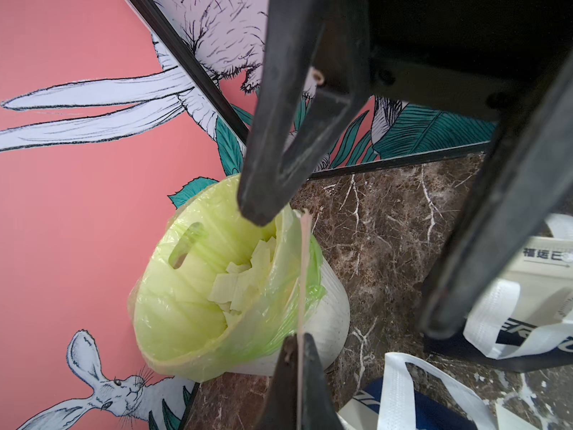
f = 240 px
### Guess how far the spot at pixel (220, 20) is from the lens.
21.1 inches

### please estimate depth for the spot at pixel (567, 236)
7.4 inches

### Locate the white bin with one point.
(332, 317)

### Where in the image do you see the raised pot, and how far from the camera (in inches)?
raised pot not visible

